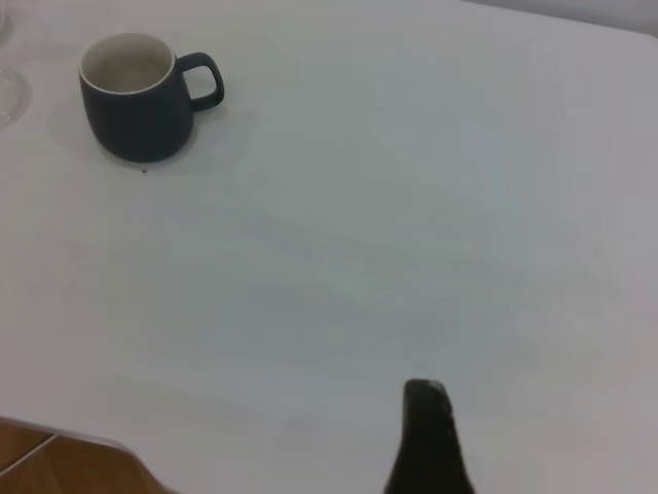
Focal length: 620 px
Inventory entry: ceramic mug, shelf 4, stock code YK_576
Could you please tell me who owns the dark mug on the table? I can't tell from the photo who owns the mug.
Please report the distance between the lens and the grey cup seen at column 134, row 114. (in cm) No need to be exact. 54
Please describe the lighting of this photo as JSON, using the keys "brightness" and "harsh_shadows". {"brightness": "moderate", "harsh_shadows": false}
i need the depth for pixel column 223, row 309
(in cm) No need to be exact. 52
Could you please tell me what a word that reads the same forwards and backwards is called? Such a word is called a palindrome.
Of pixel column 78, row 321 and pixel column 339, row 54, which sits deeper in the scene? pixel column 339, row 54
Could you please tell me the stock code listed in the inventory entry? YK_576
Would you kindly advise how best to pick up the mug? Grip it gently by its handle.
